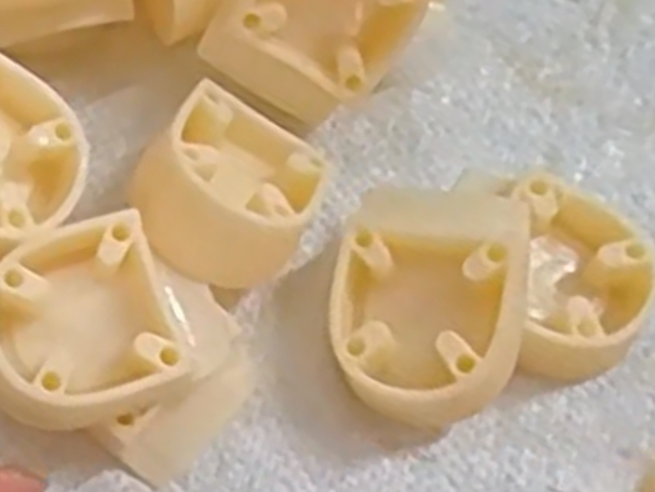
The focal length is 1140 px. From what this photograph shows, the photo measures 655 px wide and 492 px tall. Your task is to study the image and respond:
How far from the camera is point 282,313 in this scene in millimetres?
328

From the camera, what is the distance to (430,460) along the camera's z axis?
321 millimetres

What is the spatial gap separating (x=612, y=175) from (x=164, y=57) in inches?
5.48

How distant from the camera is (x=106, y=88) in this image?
0.341 meters

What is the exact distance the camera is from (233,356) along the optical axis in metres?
0.310

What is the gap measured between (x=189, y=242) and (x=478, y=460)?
0.329 feet

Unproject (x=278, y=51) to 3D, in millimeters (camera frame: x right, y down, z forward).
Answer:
(-14, -53, 318)

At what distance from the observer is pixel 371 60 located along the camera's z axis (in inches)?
13.17

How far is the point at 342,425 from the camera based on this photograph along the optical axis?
319 mm

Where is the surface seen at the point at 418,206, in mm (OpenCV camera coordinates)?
(24, -11, 328)

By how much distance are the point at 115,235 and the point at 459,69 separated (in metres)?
0.138

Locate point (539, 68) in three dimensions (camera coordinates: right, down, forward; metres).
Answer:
(0.064, -0.055, 0.379)

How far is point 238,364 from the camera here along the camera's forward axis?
0.312 metres

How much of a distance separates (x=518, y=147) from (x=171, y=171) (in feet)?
0.398

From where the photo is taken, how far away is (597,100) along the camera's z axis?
37.7cm

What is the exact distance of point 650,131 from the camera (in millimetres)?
376
